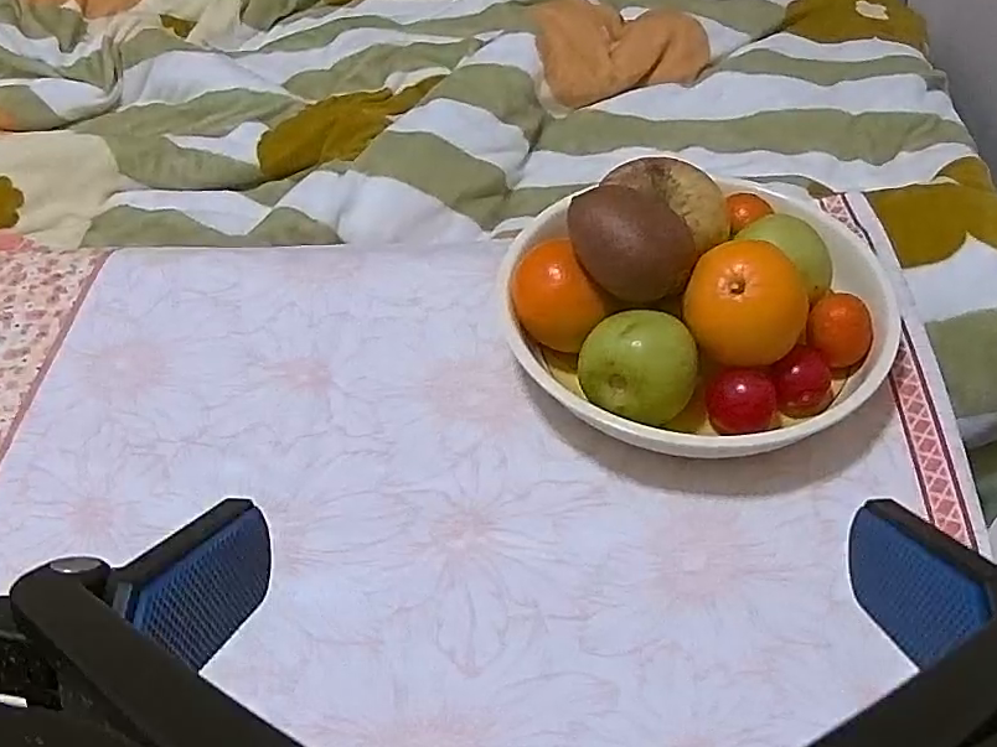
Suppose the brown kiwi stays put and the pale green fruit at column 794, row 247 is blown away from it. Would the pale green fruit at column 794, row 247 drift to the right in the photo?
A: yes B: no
A
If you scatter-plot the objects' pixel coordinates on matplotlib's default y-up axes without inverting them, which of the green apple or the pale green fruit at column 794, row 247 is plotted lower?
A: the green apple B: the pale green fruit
B
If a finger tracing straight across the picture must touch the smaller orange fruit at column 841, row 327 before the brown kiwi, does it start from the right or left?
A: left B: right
B
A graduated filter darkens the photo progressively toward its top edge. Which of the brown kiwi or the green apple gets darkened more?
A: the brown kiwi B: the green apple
A
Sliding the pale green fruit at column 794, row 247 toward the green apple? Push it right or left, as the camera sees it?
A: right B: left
B
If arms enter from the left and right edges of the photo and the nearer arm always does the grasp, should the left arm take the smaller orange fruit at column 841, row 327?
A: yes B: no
B
